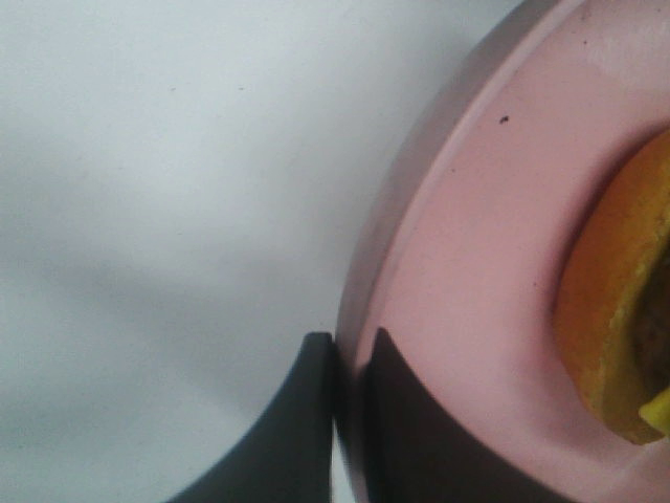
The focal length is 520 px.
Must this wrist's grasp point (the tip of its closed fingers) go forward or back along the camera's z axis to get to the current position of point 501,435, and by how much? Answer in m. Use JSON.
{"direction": "forward", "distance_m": 0.028}

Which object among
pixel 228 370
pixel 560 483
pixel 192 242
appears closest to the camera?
pixel 560 483

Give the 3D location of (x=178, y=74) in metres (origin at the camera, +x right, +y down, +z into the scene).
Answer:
(-0.053, -0.053, 0.179)

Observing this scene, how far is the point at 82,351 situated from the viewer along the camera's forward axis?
7.84 inches

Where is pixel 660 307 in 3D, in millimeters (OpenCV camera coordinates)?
(81, 19, 131)

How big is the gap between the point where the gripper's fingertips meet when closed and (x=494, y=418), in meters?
0.06

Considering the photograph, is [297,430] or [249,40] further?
[249,40]

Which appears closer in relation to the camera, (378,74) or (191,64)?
(191,64)

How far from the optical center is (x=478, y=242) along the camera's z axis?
128 millimetres

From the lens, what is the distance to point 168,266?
202 millimetres

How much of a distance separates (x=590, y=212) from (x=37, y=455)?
0.712 ft

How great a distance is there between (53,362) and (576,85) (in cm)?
19.4

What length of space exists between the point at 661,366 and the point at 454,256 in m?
0.06

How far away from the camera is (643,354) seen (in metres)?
0.14

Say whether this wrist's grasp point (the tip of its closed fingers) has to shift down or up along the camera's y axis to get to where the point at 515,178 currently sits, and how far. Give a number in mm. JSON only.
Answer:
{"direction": "up", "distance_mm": 44}

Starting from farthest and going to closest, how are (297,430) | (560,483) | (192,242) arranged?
1. (192,242)
2. (560,483)
3. (297,430)

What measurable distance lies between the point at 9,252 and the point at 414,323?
0.447ft

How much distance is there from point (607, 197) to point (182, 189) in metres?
0.14

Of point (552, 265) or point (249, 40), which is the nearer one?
point (552, 265)

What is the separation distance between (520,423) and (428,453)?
0.09 m

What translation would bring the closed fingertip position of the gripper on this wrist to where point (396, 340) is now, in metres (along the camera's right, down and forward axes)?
(0.014, -0.006, 0.004)

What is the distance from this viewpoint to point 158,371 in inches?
8.59

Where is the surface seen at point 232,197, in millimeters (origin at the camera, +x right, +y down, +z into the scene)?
(-40, -14, 204)

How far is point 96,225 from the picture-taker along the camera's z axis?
184 millimetres

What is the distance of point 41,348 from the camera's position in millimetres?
191

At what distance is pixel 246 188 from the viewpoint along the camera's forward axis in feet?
0.67

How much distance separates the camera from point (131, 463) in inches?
9.01
